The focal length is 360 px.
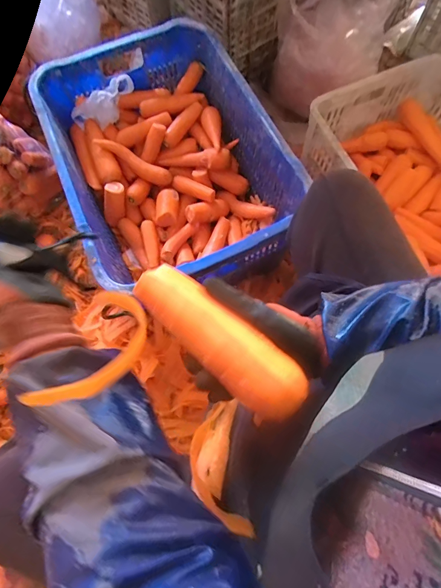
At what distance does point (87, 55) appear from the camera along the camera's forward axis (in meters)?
0.805

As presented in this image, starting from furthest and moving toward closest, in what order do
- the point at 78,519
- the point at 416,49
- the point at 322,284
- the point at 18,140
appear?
the point at 416,49 > the point at 18,140 > the point at 322,284 > the point at 78,519

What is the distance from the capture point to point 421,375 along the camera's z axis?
0.219 m

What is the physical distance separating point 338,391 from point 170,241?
63.6cm

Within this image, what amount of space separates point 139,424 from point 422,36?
145.9cm

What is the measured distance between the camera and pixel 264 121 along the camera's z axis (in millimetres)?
731

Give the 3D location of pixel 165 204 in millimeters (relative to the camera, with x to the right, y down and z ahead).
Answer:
(-134, -217, 867)

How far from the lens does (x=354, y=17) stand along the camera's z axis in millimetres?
871

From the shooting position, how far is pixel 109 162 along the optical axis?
85.6 cm

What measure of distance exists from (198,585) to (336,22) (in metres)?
1.126

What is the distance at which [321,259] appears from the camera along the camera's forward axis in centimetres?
49.3

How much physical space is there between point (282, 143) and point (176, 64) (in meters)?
0.435

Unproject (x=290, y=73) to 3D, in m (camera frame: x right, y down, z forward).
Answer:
(0.186, -0.582, 0.948)

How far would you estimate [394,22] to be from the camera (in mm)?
1286

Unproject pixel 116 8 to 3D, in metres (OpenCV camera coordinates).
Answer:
(-0.350, -0.965, 1.213)

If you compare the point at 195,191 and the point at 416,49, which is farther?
the point at 416,49

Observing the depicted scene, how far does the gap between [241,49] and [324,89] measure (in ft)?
0.808

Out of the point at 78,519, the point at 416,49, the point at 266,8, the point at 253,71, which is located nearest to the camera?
the point at 78,519

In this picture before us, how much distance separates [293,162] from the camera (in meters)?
0.681

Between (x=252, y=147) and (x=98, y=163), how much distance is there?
1.209 ft

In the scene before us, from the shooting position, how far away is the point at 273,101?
1.076m

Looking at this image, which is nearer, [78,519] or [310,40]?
[78,519]
